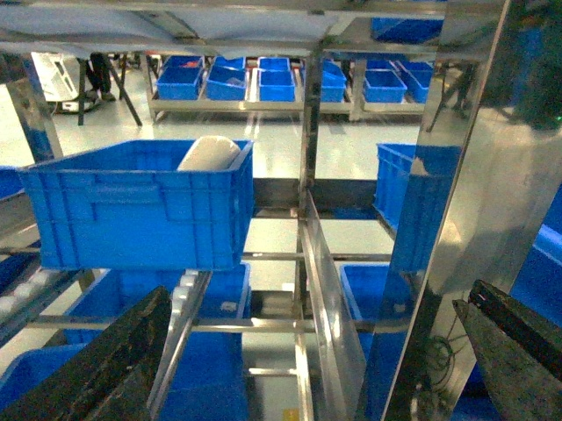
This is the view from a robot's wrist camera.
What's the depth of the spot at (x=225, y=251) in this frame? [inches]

22.1 inches.

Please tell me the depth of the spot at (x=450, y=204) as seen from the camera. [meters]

0.132 meters.

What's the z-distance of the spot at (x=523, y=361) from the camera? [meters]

0.079 meters.

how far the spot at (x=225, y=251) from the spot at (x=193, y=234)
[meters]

0.056 meters.

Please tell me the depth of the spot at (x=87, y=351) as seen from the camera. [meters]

0.073 meters.

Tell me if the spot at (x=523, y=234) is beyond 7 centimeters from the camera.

Yes.

